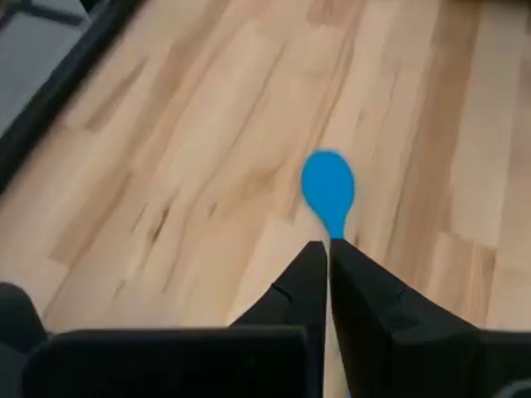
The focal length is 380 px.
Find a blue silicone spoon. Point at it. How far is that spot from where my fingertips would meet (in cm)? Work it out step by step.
Where the fingertips would meet: pixel (329, 258), depth ≈ 11.0 cm
Blue silicone spoon: pixel (327, 183), depth ≈ 31.4 cm
Forward = object depth - fingertip depth = 31.4 - 11.0 = 20.4 cm
Right of the fingertips ≈ 1.7 cm
Down from the fingertips ≈ -2.6 cm
Total distance = sqrt(forward^2 + right^2 + down^2) = sqrt(20.4^2 + 1.7^2 + (-2.6)^2) = 20.6 cm
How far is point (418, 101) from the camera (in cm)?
34.8
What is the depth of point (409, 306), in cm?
6.7
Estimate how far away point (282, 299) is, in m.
0.069
